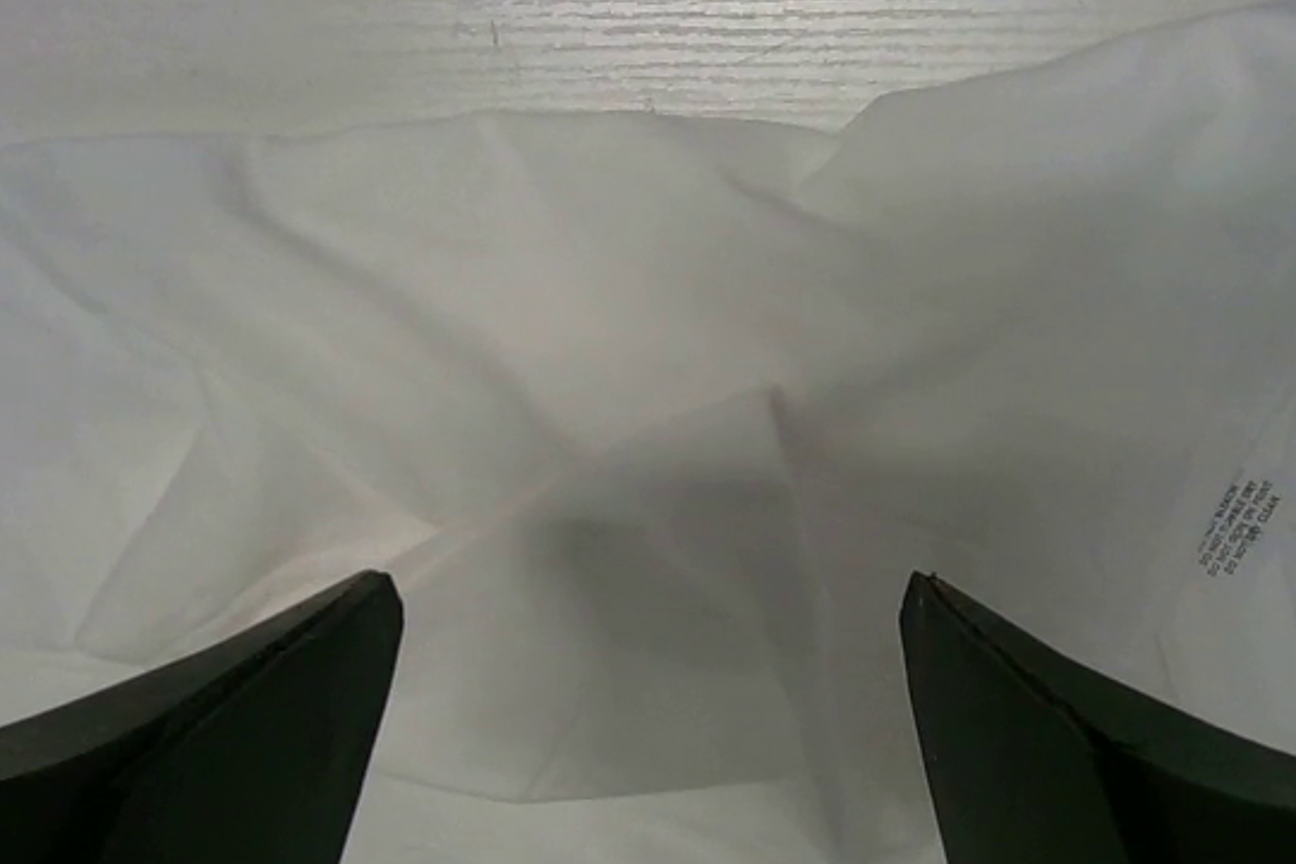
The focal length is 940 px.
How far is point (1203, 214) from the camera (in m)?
0.178
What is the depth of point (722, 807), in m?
0.242
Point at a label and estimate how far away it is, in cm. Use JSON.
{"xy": [1239, 525], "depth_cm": 19.9}
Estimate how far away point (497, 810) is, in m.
0.252
